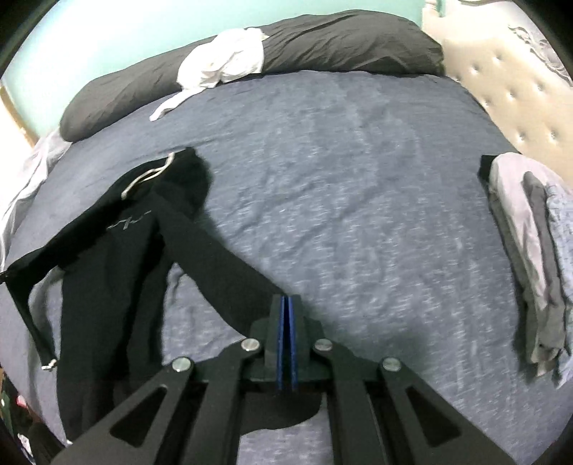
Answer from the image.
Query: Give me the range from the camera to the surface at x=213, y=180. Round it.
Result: 0.36 metres
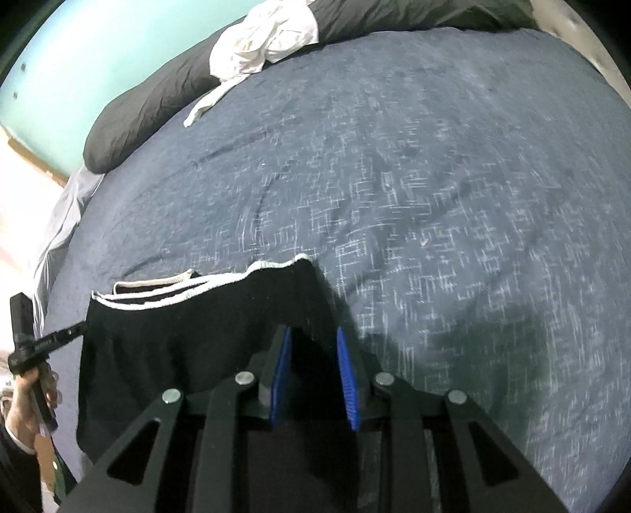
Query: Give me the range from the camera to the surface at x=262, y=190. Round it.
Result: 0.24 metres
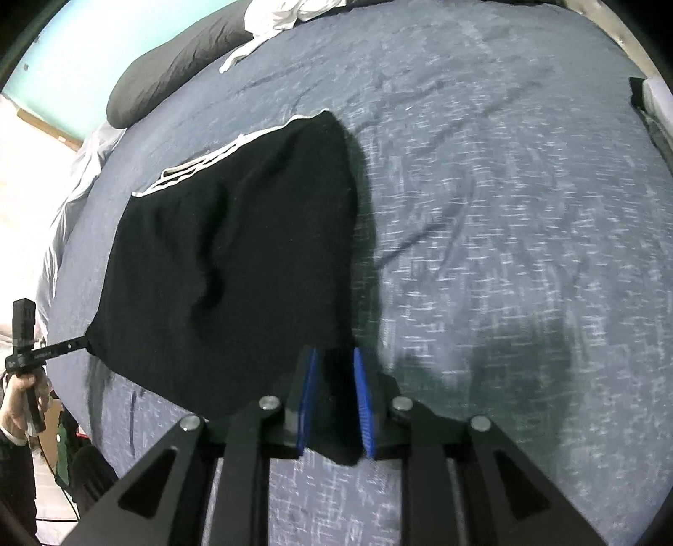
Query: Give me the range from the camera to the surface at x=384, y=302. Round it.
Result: 0.18 metres
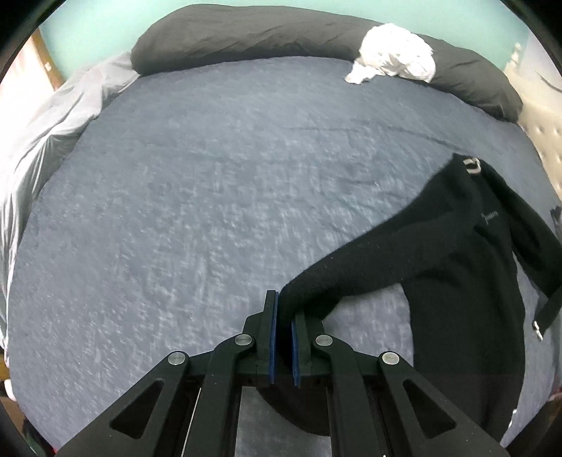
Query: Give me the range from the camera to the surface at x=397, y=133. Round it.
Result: 0.36 metres
